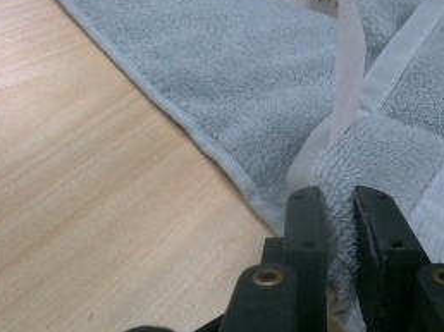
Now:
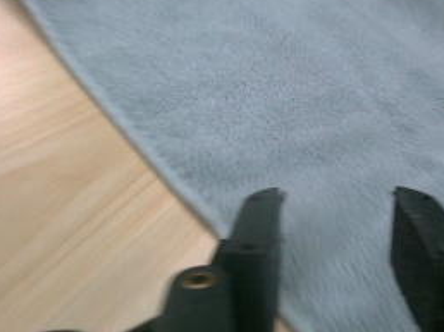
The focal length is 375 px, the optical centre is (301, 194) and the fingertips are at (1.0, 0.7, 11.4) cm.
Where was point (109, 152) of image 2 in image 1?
[95, 71]
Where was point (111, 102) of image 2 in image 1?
[96, 29]
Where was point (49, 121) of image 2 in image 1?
[40, 47]
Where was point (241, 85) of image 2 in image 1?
[223, 18]
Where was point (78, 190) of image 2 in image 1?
[66, 103]
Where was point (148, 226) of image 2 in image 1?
[133, 133]
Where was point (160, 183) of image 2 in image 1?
[142, 95]
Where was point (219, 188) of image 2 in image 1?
[196, 100]
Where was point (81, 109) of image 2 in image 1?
[72, 39]
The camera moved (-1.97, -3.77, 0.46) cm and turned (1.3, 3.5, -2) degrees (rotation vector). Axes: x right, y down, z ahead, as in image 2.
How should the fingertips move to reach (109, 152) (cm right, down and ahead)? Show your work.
In image 1: (95, 71)
Lens distortion: small
Corrected for the turn = (95, 71) rotated by (-1.3, -3.5, 2) degrees = (70, 68)
Parallax in y = 68 − 152 = -84 px
Pixels from centre = 68 − 194 = -126 px
Depth = (focal length × move down − pixels from centre × move ahead) ÷ parallax = (375 × (-3.77) − (-126) × 0.46) ÷ (-84) = (-1413.75 − (-57.96)) ÷ (-84) = -1355.79 ÷ (-84) = 16.1 cm
Right of the camera = (x − centre x) × depth ÷ focal length = (109 − 301) × 16.1 ÷ 375 = -8.2 cm
Down from the camera = (y − centre y) × depth ÷ focal length = (152 − 194) × 16.1 ÷ 375 = -1.8 cm
From the fingertips = (right, down, depth) − fingertips = (-8.2, -1.8, 16.1) − (1.0, 0.7, 11.4) = (-9.2, -2.5, 4.7) cm
Would the fingertips close on that exact spot? no
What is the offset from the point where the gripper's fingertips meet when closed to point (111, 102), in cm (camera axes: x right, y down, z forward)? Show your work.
In image 1: (96, 29)
Lens distortion: small
Corrected for the turn = (96, 29) rotated by (-1.3, -3.5, 2) degrees = (73, 26)
Parallax in y = 26 − 102 = -76 px
Pixels from centre = 26 − 194 = -168 px
Depth = (focal length × move down − pixels from centre × move ahead) ÷ parallax = (375 × (-3.77) − (-168) × 0.46) ÷ (-76) = (-1413.75 − (-77.28)) ÷ (-76) = -1336.47 ÷ (-76) = 17.6 cm
Right of the camera ≈ -9.1 cm
Down from the camera ≈ -4.4 cm
From the fingertips = (right, down, depth) − fingertips = (-9.1, -4.4, 17.6) − (1.0, 0.7, 11.4) = (-10.1, -5.1, 6.2) cm
Would the fingertips close on that exact spot? no
